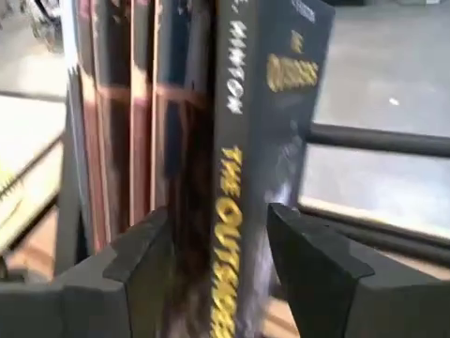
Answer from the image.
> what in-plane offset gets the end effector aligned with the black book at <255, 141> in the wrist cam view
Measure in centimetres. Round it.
right 1cm, up 3cm
